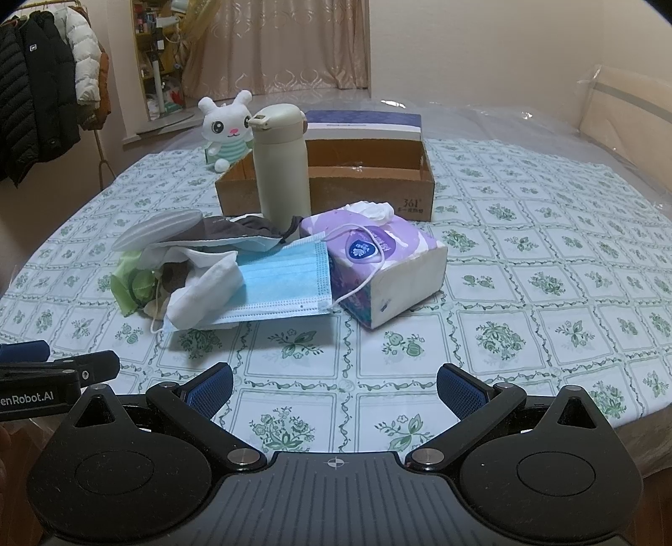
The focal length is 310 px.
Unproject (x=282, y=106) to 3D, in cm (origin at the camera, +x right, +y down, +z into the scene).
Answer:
(-6.3, -21.6, 32.0)

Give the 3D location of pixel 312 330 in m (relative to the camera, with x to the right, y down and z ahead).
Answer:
(-0.023, 0.040, 0.302)

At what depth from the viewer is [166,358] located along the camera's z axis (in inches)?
11.12

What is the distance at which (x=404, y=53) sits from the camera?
3.738ft

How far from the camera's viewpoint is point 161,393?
3.35 inches

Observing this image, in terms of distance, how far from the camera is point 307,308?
26.9 centimetres

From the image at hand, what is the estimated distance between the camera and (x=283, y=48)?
5.525ft

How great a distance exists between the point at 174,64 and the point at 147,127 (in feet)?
2.270

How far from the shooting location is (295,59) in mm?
1743

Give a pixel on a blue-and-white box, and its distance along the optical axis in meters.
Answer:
[361,124], 0.690 meters

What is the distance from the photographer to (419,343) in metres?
0.281

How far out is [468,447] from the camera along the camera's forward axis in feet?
0.210

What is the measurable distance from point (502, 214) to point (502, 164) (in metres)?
0.267

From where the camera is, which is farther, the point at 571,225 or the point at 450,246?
the point at 571,225

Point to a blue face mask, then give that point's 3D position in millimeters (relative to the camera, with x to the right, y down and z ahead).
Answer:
[285, 285], at (-45, -4, 281)

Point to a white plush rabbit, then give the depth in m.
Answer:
[227, 126], 0.603 m

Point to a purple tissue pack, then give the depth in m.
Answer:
(390, 261), 0.265 m

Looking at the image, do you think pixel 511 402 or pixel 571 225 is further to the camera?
pixel 571 225

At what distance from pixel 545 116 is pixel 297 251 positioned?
1678 millimetres

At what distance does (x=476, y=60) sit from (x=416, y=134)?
1.022m

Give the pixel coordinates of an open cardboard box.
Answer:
(370, 185)

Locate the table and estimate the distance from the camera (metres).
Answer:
(545, 273), 0.346 metres

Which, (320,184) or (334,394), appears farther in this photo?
(320,184)
